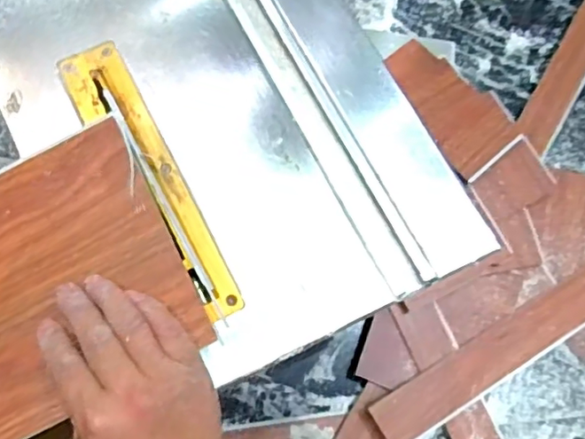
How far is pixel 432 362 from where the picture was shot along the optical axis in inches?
27.13

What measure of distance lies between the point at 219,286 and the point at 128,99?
0.167 meters

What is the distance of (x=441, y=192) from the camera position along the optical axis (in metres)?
0.471

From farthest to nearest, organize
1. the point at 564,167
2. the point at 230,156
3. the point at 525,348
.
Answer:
the point at 564,167 → the point at 525,348 → the point at 230,156

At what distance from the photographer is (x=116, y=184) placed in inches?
15.94

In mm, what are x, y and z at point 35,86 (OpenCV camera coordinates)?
(-204, -106, 446)

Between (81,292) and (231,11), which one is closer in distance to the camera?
(81,292)

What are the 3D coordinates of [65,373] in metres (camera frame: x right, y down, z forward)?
(-0.137, 0.093, 0.335)

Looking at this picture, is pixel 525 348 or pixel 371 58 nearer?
pixel 371 58

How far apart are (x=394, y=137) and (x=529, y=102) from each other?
1.441ft

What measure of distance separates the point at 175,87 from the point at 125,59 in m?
0.048

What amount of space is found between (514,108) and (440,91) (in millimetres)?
146

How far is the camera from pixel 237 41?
0.486m

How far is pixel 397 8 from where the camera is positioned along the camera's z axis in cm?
87.0

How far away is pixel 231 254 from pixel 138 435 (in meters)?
0.152

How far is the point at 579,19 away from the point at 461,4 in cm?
16.2

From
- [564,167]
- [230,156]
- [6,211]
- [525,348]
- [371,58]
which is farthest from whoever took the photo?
[564,167]

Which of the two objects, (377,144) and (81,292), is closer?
(81,292)

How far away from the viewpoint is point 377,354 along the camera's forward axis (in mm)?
685

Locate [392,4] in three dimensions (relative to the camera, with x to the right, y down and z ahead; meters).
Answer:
(0.136, -0.304, 0.870)

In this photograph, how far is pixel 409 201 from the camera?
18.36 inches

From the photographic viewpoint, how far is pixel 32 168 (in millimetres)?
415

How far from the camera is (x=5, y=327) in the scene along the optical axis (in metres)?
0.376
